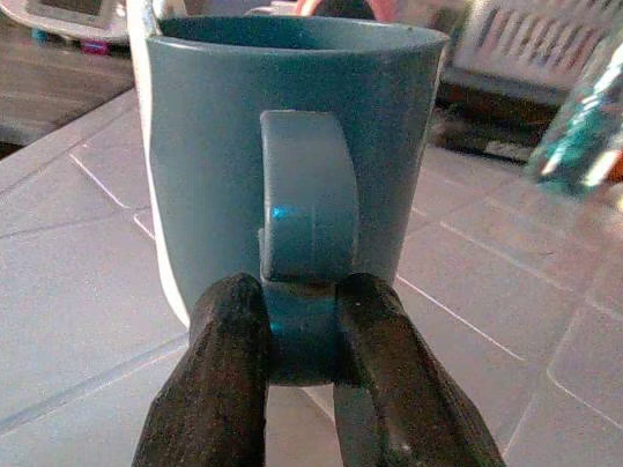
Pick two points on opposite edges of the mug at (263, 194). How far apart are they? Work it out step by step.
Real size ≈ 7.6 cm
Edges: (149, 183), (410, 210)
Apparent size = √((410 - 149)² + (210 - 183)²) = 262 px
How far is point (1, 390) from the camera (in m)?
0.14
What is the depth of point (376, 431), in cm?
6.2
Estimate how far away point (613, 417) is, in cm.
17.5
